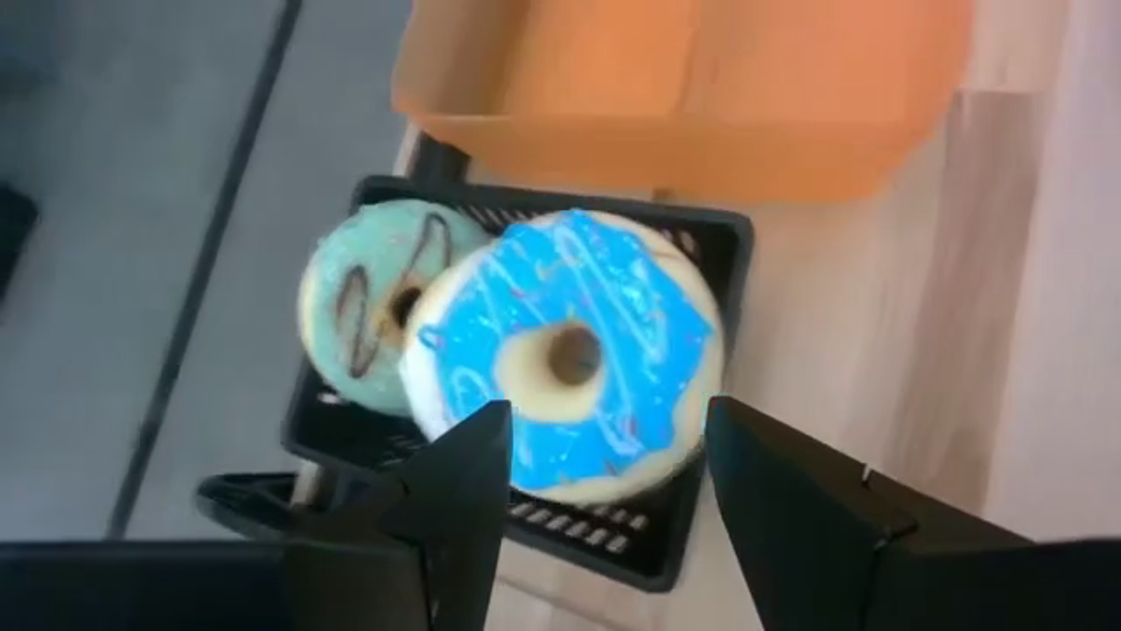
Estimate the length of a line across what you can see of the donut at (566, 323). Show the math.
Real size ≈ 8.0 cm
Opposite edges: (517, 488), (613, 216)
Size in pixels = √((613 - 517)² + (488 - 216)²) = 288 px
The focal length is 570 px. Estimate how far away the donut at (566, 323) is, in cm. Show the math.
Distance from the camera = focal length · real size / size in pixels = 570 · 8.0 / 288 = 15.8 cm
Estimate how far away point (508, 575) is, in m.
0.229
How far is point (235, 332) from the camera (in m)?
1.532
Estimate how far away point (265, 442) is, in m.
1.418
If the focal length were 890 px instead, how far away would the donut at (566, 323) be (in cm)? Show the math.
Distance from the camera = focal length · real size / size in pixels = 890 · 8.0 / 288 = 24.7 cm
